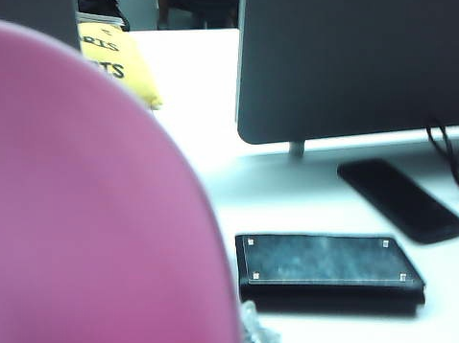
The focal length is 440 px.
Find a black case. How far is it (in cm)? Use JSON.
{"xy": [338, 273], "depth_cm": 41.2}
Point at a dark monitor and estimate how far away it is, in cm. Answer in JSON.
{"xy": [376, 29], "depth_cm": 59.3}
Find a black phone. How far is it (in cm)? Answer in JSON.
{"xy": [428, 222], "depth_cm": 50.5}
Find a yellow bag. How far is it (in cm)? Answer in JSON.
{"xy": [108, 46], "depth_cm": 81.6}
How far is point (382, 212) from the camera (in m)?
0.536
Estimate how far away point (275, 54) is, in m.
0.578
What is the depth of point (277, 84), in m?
0.600
